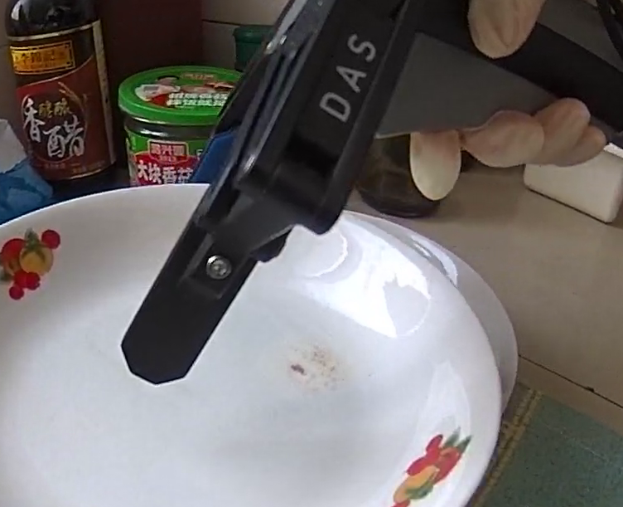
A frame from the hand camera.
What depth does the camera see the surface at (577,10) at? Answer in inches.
7.1

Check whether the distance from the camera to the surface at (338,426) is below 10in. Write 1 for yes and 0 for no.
1

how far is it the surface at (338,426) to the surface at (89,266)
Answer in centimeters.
10.6

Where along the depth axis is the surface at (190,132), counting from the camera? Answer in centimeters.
38.4

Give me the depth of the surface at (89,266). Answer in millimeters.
215

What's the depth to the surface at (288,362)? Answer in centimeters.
19.7

